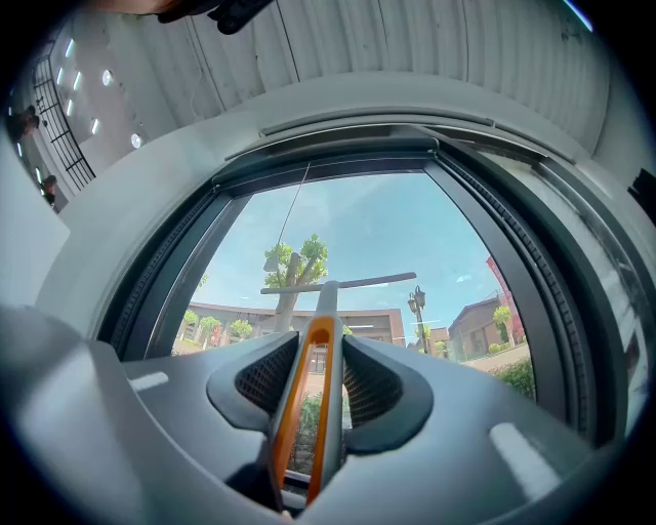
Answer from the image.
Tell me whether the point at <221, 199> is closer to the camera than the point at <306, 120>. yes
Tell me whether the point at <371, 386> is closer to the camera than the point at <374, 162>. yes
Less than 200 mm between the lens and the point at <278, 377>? yes
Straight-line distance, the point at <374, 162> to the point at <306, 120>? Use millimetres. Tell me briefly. Just about 820 mm.
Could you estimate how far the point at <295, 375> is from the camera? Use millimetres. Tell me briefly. 79 mm.
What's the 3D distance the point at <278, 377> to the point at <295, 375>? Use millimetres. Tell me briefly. 11 mm or so.
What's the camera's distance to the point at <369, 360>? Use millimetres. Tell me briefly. It's about 63 mm away.
